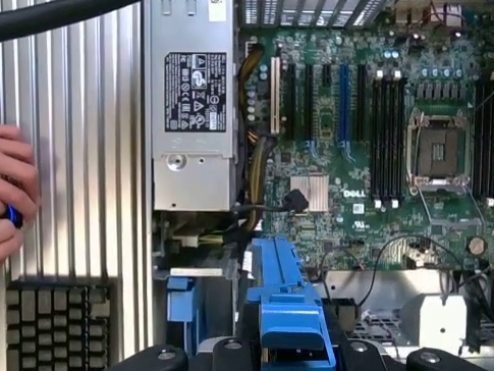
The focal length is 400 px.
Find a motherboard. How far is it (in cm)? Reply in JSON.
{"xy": [388, 114], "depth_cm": 47.5}
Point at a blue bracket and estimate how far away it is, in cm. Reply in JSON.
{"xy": [297, 368], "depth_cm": 10.8}
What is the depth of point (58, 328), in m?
0.48
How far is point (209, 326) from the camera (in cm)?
40.4
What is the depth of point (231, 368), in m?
0.10
